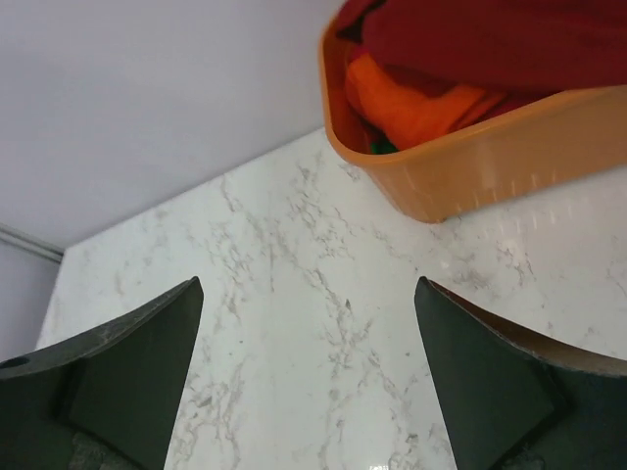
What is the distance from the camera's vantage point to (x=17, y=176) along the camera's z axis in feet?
2.306

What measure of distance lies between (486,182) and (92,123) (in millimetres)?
591

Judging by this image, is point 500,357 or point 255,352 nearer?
point 500,357

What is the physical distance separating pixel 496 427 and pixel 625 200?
1.326ft

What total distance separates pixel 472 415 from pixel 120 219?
0.871 metres

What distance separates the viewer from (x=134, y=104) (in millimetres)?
586

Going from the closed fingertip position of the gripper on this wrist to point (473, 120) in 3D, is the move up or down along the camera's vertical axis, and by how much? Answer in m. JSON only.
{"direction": "up", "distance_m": 0.128}

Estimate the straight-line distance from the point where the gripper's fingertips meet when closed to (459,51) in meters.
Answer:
0.289

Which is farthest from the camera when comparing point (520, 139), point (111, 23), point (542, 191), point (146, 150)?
point (146, 150)

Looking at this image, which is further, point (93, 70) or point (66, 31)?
point (93, 70)

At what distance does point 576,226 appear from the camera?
0.387 meters

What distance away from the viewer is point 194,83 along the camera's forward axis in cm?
56.3

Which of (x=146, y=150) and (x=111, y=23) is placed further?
(x=146, y=150)

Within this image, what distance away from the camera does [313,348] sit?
47.3 centimetres

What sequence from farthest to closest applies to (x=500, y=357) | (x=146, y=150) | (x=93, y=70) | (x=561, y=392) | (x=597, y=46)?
(x=146, y=150), (x=93, y=70), (x=597, y=46), (x=500, y=357), (x=561, y=392)

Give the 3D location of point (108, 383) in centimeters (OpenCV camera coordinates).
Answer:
(-4.4, 3.2, 8.2)

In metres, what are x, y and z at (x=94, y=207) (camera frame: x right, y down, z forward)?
(-0.452, -0.060, 0.791)

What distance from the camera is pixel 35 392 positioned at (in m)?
0.061

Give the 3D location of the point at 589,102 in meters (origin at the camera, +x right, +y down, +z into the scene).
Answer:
(0.216, -0.104, 0.294)

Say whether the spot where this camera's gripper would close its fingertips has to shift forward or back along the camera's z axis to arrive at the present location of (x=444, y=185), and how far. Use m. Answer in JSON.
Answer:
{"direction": "forward", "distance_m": 0.224}

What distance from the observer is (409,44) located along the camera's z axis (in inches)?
14.13

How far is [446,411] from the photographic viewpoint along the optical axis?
118mm

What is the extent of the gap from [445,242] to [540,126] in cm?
17.2

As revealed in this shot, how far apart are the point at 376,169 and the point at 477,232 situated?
16.7 cm

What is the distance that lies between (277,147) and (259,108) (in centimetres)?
8.9

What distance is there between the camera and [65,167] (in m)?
0.691

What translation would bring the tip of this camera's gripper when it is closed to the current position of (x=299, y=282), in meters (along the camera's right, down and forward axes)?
(-0.015, 0.043, 0.378)
